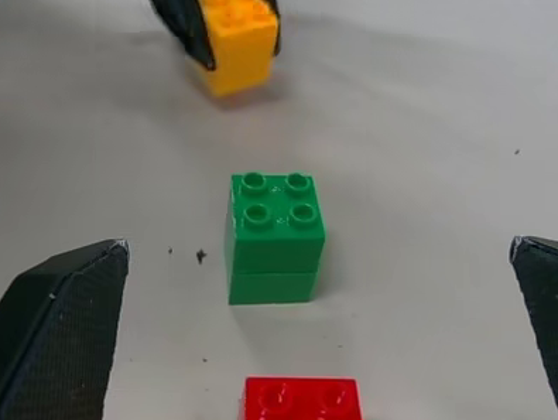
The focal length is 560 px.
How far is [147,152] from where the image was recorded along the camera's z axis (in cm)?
25.2

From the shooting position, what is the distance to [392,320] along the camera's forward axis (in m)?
0.21

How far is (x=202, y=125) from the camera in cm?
26.9

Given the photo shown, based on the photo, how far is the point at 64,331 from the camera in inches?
2.83

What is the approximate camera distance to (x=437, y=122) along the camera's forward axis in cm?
29.6

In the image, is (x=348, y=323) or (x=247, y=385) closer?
(x=247, y=385)

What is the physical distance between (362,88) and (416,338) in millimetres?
152

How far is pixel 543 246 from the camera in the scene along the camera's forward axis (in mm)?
95

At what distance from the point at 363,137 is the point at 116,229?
0.424 feet

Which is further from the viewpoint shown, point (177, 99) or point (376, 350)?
point (177, 99)

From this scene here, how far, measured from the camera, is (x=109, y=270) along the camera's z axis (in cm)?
9.2

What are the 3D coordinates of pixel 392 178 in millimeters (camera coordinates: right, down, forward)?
(53, -15, 262)

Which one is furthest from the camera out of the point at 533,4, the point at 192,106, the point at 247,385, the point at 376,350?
the point at 533,4

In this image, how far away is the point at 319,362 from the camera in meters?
0.20

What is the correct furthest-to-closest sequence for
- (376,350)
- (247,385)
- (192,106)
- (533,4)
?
(533,4) → (192,106) → (376,350) → (247,385)

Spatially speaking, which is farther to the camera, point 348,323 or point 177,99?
point 177,99

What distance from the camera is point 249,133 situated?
26.9 cm

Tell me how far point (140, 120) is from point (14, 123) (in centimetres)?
5.7

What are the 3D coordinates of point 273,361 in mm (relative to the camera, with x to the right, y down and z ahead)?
(-2, 53, 196)

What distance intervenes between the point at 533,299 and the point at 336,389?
70mm

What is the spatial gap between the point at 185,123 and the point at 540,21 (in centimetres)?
28.0

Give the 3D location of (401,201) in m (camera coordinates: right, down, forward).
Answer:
(0.055, -0.004, 0.252)
